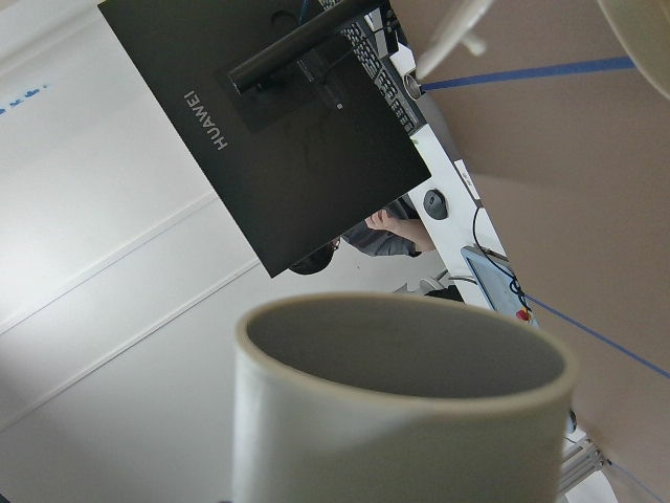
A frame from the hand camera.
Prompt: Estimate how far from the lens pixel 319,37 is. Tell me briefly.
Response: The camera sees pixel 319,37 at a depth of 2.4 ft.

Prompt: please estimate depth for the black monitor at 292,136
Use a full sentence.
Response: In this image, the depth of the black monitor at 292,136 is roughly 2.6 ft.

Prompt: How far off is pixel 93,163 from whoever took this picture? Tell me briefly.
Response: The distance between the lens and pixel 93,163 is 8.0 ft.

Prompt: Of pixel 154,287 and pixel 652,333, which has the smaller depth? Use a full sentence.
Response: Comparing pixel 154,287 with pixel 652,333, the nearer to the camera is pixel 652,333.

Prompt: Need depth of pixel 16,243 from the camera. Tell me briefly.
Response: From the lens, pixel 16,243 is about 8.0 ft away.

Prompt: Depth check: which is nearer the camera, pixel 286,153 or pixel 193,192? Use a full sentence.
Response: In this photo, of pixel 286,153 and pixel 193,192, the one closer to the camera is pixel 286,153.

